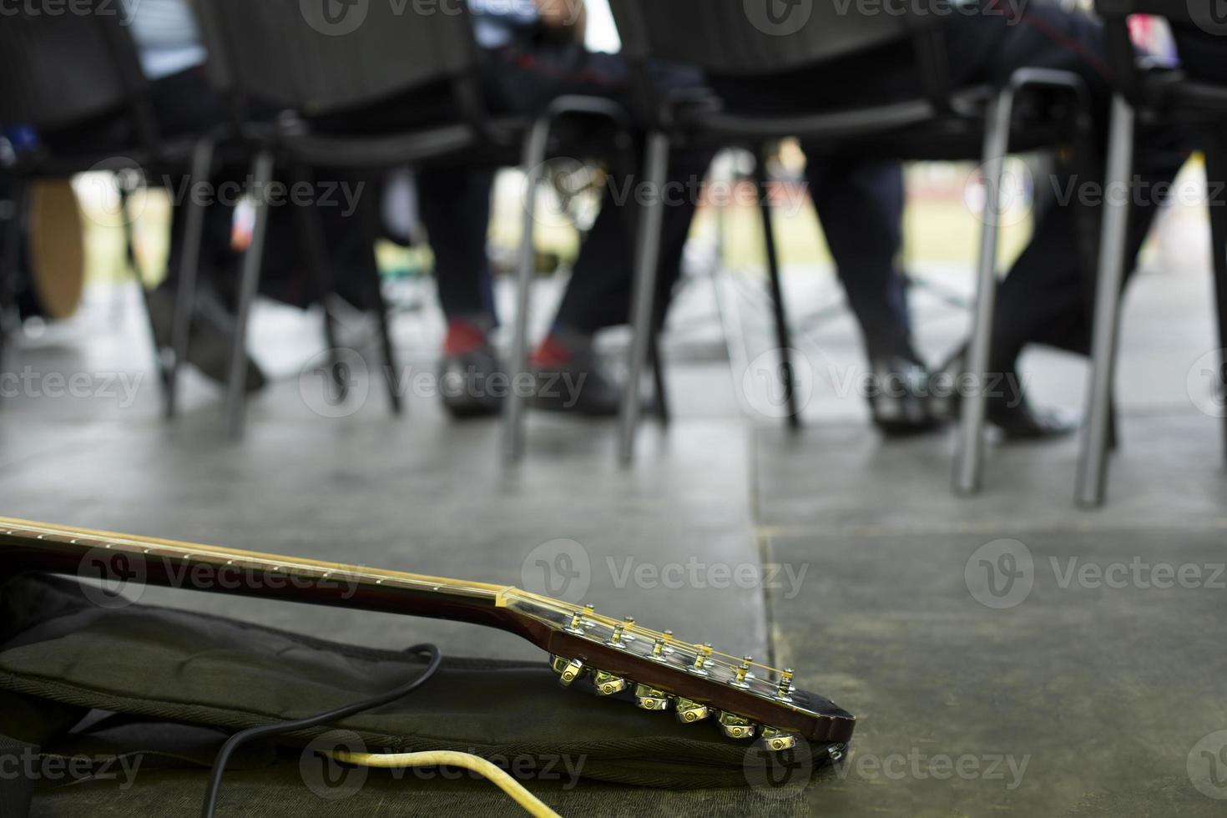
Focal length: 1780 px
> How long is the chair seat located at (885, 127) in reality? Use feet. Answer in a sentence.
The span of the chair seat located at (885, 127) along its longest direction is 1.3 feet.
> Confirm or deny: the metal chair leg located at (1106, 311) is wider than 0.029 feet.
yes
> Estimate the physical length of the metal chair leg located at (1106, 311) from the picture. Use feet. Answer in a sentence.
The maximum extent of the metal chair leg located at (1106, 311) is roughly 1.3 feet.
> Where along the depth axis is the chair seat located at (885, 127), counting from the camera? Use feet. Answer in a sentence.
The distance between the lens and the chair seat located at (885, 127) is 5.9 feet.
